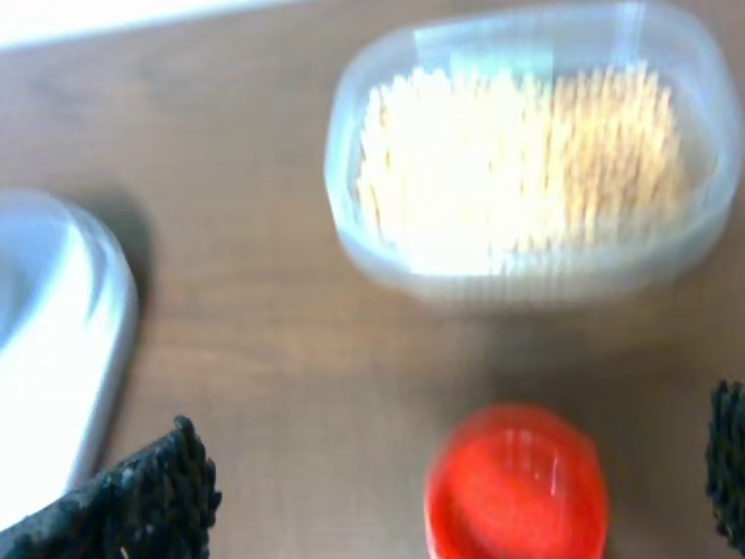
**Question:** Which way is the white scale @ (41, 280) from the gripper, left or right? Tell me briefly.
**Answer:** Left, judging by the image.

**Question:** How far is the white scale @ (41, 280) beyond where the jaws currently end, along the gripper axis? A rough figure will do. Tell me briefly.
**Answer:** About 15 cm along the axis.

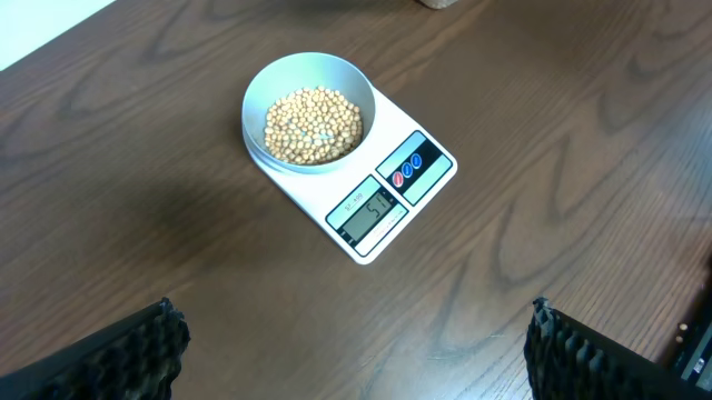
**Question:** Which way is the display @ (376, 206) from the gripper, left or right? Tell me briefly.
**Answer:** Right, judging by the image.

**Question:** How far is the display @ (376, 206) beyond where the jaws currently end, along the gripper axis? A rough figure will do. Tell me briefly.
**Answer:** About 25 cm along the axis.

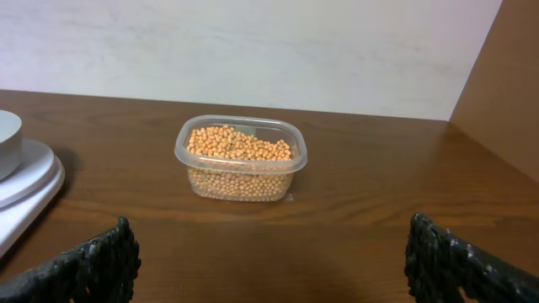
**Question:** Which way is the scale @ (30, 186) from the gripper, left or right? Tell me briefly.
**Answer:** Left, judging by the image.

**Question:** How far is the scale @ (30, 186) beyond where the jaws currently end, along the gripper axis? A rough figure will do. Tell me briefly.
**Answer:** About 17 cm along the axis.

